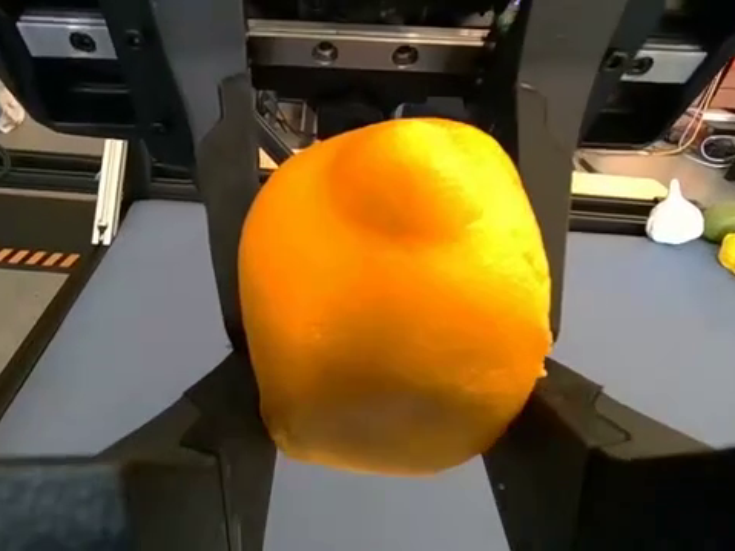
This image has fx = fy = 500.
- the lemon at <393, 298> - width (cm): 4.5
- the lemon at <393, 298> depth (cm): 6.5
